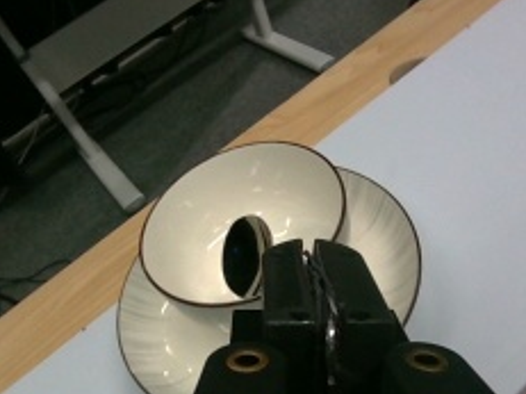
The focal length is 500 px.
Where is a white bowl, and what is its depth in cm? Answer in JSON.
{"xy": [274, 181], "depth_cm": 29.2}
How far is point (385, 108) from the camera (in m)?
0.386
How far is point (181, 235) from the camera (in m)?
0.290
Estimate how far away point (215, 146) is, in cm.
154.2
